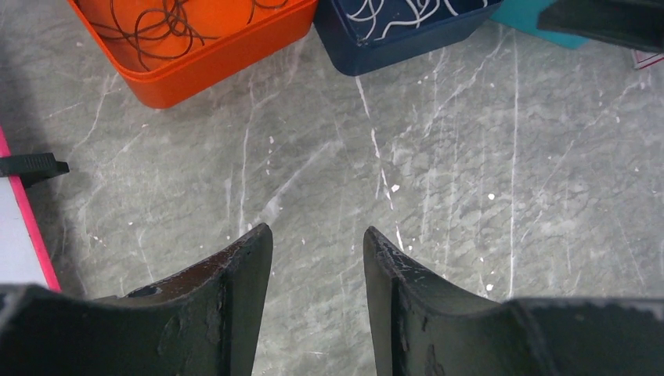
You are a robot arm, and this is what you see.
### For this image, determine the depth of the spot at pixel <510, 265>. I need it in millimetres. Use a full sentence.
The spot at pixel <510, 265> sits 355 millimetres from the camera.

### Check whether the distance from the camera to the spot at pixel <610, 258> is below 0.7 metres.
yes

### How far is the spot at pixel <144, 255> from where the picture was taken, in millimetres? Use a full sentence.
The range from the camera to the spot at pixel <144, 255> is 273 millimetres.

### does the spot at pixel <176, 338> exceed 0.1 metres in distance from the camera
no

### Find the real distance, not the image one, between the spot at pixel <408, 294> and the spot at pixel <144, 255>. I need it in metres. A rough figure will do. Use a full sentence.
In the real scene, the spot at pixel <408, 294> and the spot at pixel <144, 255> are separated by 0.26 metres, point to point.

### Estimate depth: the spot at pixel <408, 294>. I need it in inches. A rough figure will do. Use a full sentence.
The spot at pixel <408, 294> sits 3 inches from the camera.

